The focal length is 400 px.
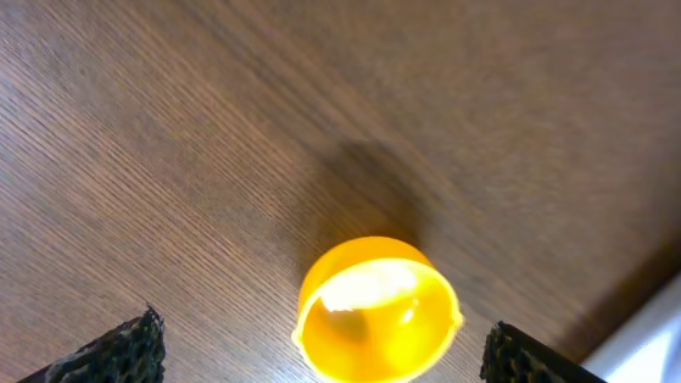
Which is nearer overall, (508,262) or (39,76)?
(39,76)

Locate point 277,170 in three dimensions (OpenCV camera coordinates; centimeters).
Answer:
(-2.7, -0.9, 16.9)

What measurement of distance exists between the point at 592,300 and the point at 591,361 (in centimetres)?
3.1

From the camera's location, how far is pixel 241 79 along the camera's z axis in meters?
0.160

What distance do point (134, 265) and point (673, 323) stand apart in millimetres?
252

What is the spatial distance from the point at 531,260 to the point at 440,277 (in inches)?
2.90

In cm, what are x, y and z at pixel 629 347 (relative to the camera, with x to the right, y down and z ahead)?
(14.3, 7.7, 19.5)

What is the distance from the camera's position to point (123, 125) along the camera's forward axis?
0.513 ft

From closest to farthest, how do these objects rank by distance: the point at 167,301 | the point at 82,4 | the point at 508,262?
1. the point at 82,4
2. the point at 167,301
3. the point at 508,262

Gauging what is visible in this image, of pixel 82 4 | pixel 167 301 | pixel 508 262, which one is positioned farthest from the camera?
pixel 508 262

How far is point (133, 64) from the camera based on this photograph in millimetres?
153

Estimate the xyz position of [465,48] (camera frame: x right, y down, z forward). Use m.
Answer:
(0.053, -0.061, 0.171)

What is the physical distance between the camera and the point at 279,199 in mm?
172

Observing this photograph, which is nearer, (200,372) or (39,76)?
(39,76)

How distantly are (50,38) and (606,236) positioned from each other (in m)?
0.262

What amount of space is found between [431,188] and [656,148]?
0.377 feet

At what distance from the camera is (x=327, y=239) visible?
7.03 inches

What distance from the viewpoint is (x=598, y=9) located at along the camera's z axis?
0.580 ft

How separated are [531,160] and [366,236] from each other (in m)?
0.085

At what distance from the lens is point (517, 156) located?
0.185m

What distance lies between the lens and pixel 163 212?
16.5 cm

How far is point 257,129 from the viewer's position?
0.165 meters
